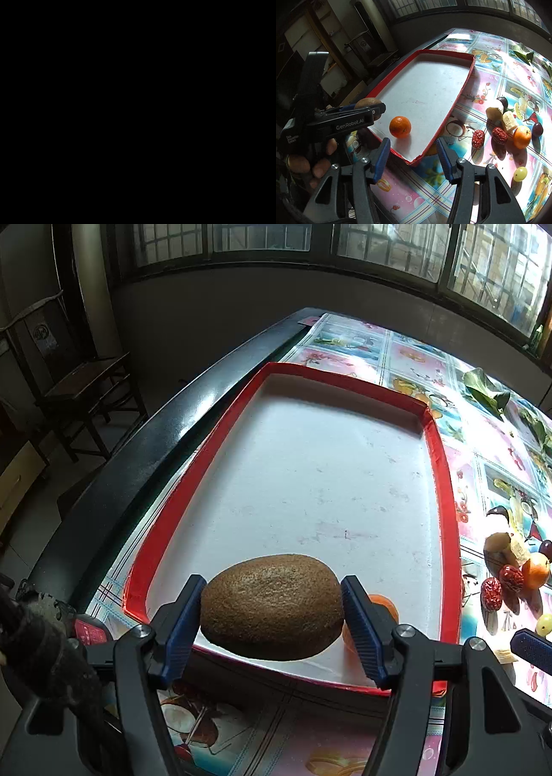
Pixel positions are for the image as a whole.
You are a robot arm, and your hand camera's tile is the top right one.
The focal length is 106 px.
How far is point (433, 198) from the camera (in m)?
0.11
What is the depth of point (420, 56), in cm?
31.9
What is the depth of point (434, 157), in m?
0.15
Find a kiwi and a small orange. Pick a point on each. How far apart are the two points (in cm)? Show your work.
Kiwi: at (367, 102), depth ≈ 16.4 cm
Small orange: at (400, 127), depth ≈ 15.7 cm
Gap across the image ≈ 6.9 cm
Depth gap = 16.4 - 15.7 = 0.7 cm
Distance = √(gap across the image² + depth gap²) = √(6.9² + 0.7²) = 6.9 cm
